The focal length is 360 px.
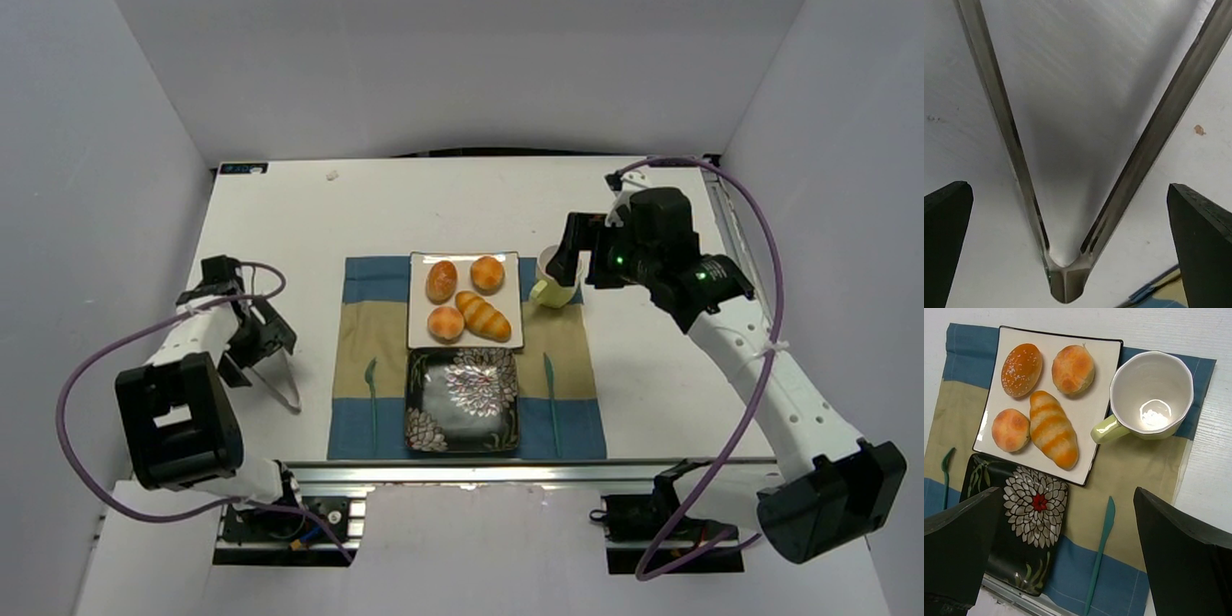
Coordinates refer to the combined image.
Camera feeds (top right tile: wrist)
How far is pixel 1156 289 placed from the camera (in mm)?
239

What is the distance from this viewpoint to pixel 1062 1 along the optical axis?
0.435 ft

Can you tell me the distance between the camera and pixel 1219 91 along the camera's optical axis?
0.156m

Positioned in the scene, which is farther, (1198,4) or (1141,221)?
(1141,221)

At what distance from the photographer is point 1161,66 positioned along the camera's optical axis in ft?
0.487

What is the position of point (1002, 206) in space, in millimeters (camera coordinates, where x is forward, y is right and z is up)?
(193, -40, -28)

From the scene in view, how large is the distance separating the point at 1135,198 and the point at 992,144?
7.9 centimetres

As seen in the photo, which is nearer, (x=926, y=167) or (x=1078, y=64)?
(x=1078, y=64)

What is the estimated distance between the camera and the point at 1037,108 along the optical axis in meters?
0.159

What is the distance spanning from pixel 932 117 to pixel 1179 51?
10.9 cm

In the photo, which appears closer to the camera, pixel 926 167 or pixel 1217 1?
pixel 1217 1

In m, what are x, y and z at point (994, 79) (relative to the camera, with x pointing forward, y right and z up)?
(0.150, -0.035, 0.031)

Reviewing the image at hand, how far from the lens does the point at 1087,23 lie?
13.7cm

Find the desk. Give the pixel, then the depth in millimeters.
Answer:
[1097, 17], 136 millimeters

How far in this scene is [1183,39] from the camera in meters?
0.142

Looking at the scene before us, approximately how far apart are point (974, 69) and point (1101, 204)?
95 mm

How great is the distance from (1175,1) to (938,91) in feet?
0.335

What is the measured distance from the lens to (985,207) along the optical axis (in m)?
0.193
